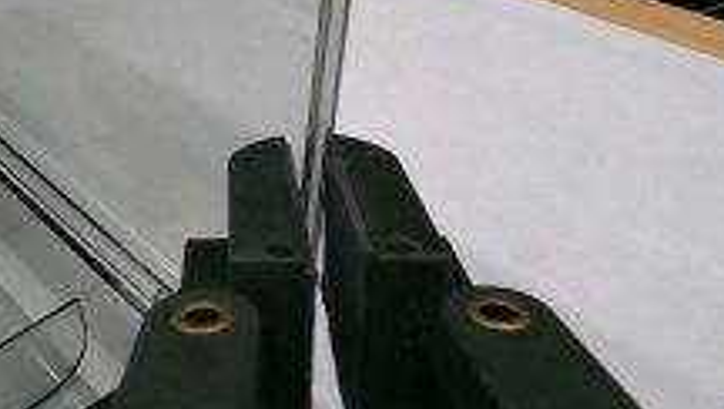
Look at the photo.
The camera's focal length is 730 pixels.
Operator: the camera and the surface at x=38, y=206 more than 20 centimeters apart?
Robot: No.
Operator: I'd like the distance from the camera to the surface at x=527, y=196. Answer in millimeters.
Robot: I'd say 242 millimeters.
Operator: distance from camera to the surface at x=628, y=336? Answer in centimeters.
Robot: Approximately 20.4 centimeters.
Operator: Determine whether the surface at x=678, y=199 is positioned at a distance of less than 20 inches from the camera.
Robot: Yes.
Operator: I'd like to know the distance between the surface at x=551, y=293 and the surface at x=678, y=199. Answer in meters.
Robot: It's about 0.064 meters.
